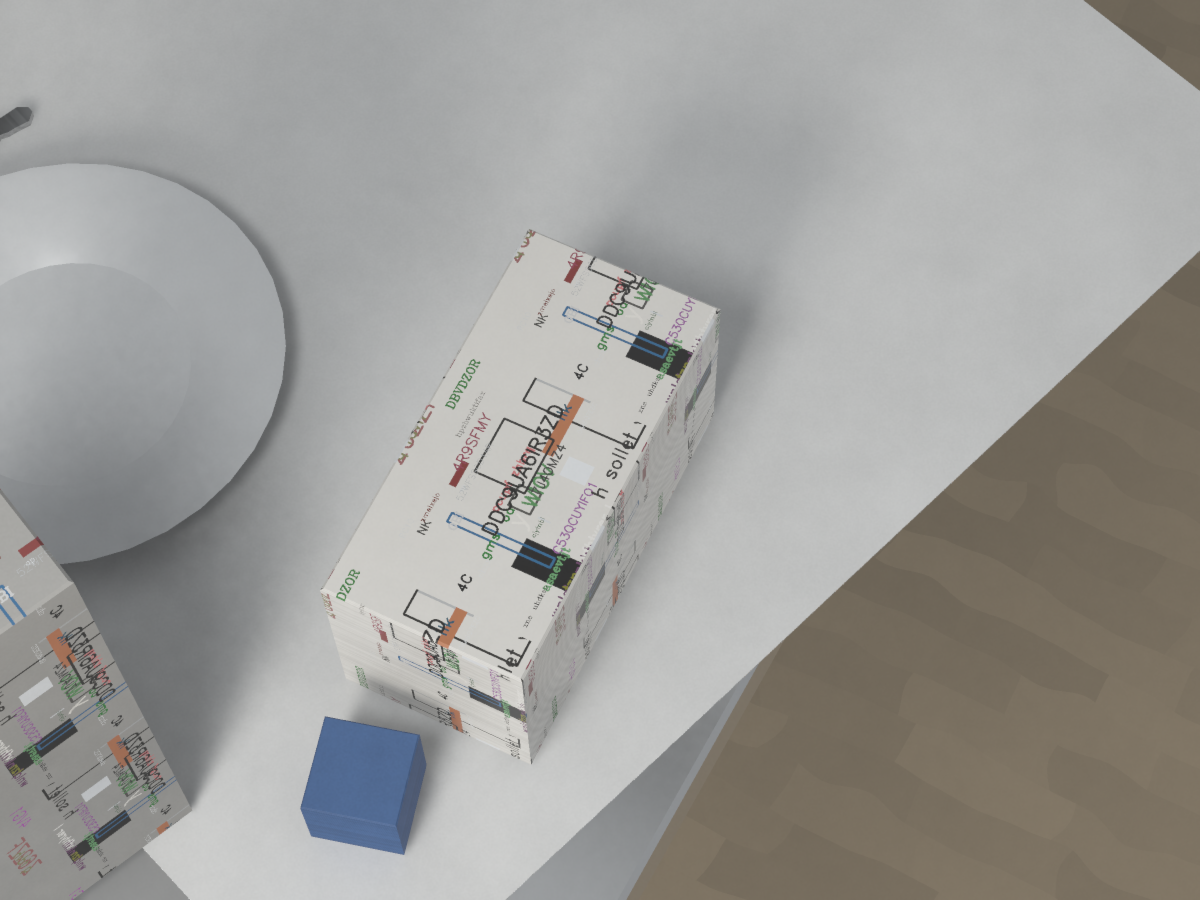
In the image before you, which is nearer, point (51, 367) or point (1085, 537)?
point (51, 367)

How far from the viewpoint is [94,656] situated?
627mm

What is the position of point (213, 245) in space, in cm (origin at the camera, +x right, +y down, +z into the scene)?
(-12.6, -6.7, 82.0)

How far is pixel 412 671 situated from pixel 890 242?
226 millimetres

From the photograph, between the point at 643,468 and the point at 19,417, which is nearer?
the point at 643,468

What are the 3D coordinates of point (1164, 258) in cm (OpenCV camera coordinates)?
(18.6, -6.3, 82.9)

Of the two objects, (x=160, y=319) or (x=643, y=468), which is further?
(x=160, y=319)

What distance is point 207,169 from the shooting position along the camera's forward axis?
2.781 ft

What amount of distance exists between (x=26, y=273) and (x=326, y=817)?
8.74 inches

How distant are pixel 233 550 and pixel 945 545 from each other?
1.077 m

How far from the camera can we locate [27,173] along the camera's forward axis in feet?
2.725

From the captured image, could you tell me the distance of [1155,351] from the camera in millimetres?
1866

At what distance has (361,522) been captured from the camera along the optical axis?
2.334 ft

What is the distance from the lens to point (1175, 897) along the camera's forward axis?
1688 mm

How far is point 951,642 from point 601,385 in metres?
1.079

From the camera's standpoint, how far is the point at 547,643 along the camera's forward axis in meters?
0.702

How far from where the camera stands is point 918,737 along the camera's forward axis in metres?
1.738

